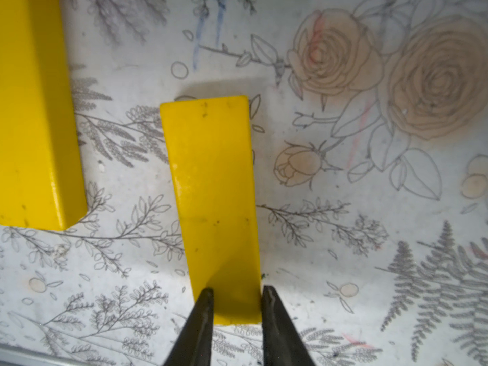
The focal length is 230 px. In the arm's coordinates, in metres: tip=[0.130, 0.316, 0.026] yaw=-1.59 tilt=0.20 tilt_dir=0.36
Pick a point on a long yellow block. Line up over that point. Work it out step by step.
Long yellow block: at (217, 264)
Spot straight below the gripper: (238, 299)
Offset right in the picture ~ -0.008 m
Offset up in the picture ~ 0.017 m
Picture right, in the arm's axes = (cos(yaw), sin(yaw)) = (cos(-1.59), sin(-1.59)) = (-0.019, -1.000)
Picture up, in the arm's axes = (-sin(yaw), cos(yaw)) = (1.000, -0.019)
Move = offset right * picture right + offset up * picture up = -0.008 * (-0.019, -1.000) + 0.017 * (1.000, -0.019) = (0.017, 0.008) m
Target = tip + move = (0.130, 0.316) + (0.017, 0.008) = (0.147, 0.324) m
Distance to move = sqrt(0.017**2 + 0.008**2) = 0.019 m
Already lined up (within 0.02 m)? 0.019 < 0.02, so yes
